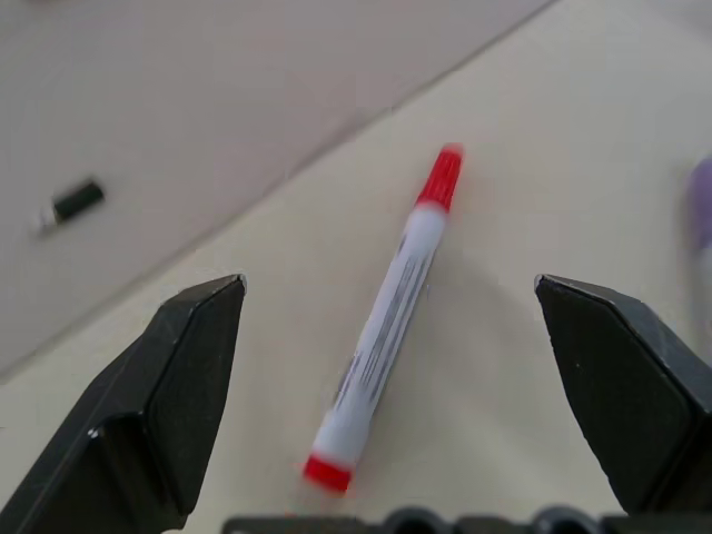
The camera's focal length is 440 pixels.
Input: Give me the range from the camera to the red marker.
Options: 21 centimeters | 15 centimeters
Output: 15 centimeters
